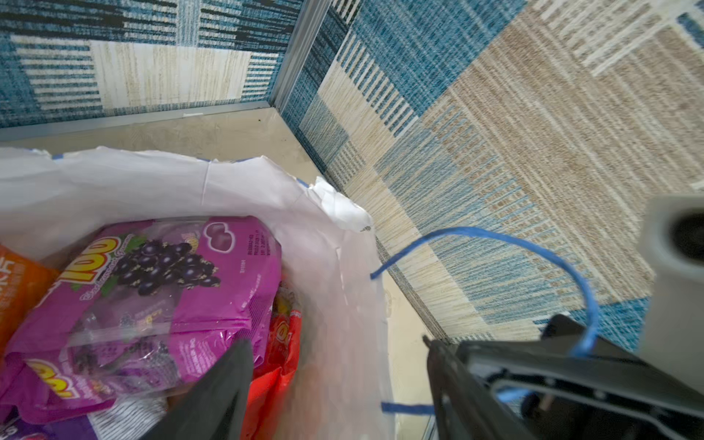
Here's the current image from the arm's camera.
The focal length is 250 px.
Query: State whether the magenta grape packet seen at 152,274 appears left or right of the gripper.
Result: Left
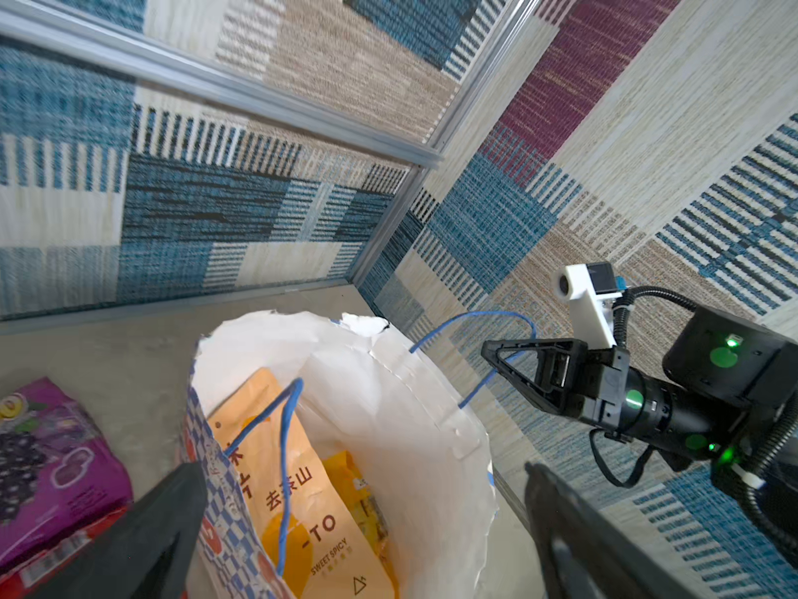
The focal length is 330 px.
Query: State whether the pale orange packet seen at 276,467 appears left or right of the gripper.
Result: Left
